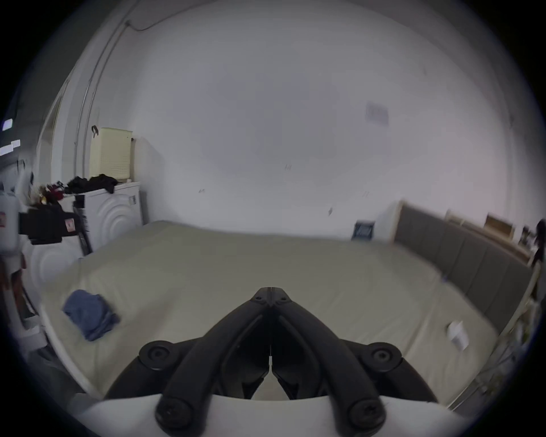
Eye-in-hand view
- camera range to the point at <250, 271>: 67.5 cm
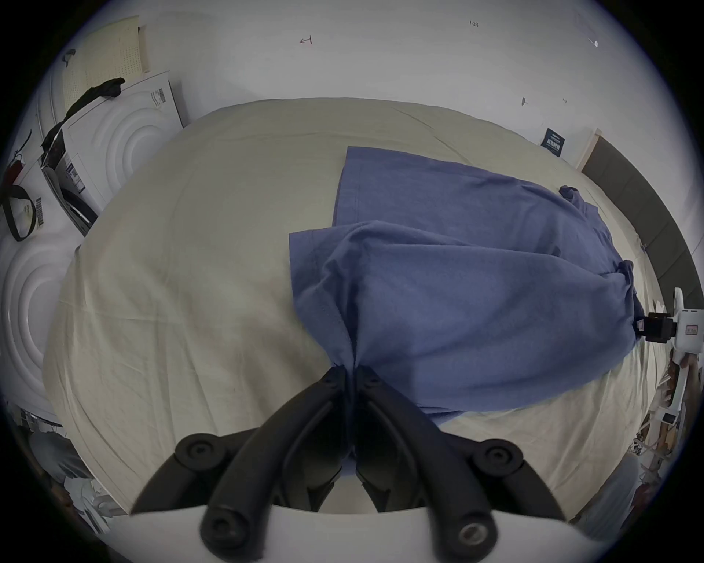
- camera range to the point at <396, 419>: 6.4 cm
